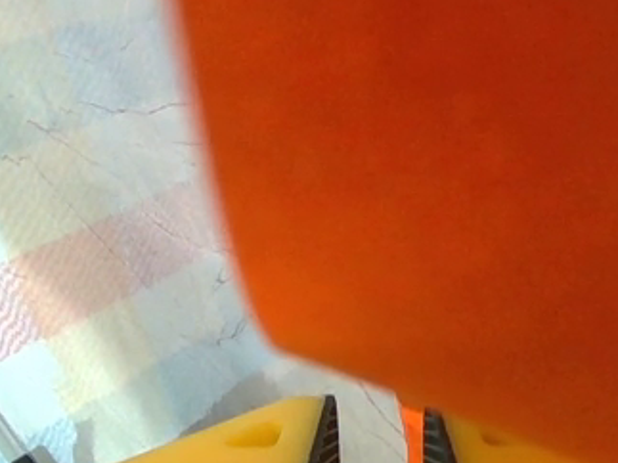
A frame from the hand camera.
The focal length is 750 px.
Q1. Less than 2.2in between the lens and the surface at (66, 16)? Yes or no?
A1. no

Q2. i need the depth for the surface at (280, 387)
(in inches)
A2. around 5.3in

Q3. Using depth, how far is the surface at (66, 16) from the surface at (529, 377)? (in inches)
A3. around 4.3in

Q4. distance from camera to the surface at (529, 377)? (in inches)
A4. around 2.7in

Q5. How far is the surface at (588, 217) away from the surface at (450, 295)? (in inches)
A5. around 0.7in

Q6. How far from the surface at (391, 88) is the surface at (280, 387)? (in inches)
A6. around 3.1in

